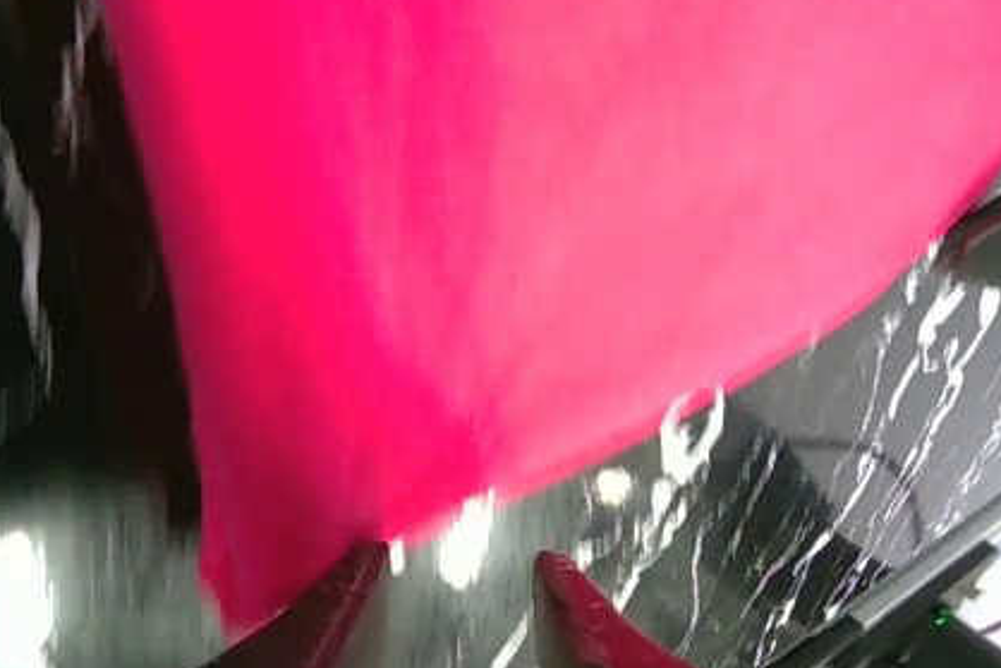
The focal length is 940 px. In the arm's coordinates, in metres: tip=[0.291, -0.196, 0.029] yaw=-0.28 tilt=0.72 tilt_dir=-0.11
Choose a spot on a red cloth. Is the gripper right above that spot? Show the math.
Red cloth: at (525, 156)
Where the gripper would land: (421, 538)
Gap right in the image ≈ 0.019 m
Gap up in the image ≈ 0.062 m
Image right, in the arm's axes = (cos(yaw), sin(yaw)) = (cos(-0.28), sin(-0.28)) = (0.961, -0.276)
Image up, in the arm's axes = (-sin(yaw), cos(yaw)) = (0.276, 0.961)
Move = gap right · image right + gap up · image up = 0.019 · (0.961, -0.276) + 0.062 · (0.276, 0.961) = (0.035, 0.054) m
Goal = tip + move = (0.291, -0.196) + (0.035, 0.054) = (0.326, -0.142) m
Distance to move = √(0.035² + 0.054²) = 0.064 m
Lined up (within 0.02 m)? 0.064 ≥ 0.02, so no
